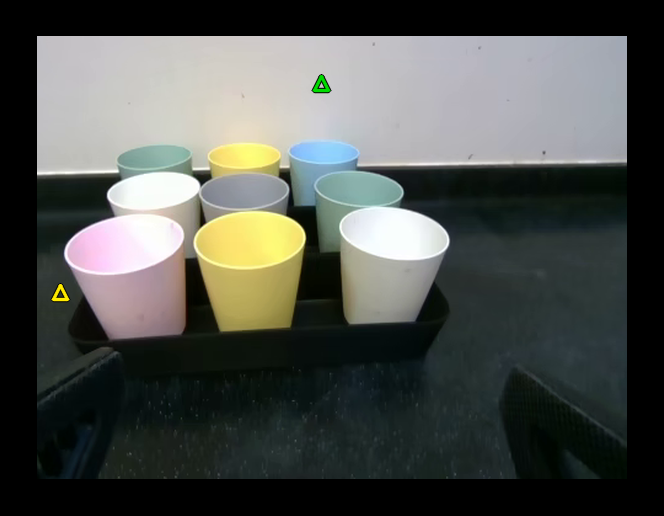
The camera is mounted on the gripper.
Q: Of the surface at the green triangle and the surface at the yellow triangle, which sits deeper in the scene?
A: The more distant is the surface at the green triangle.
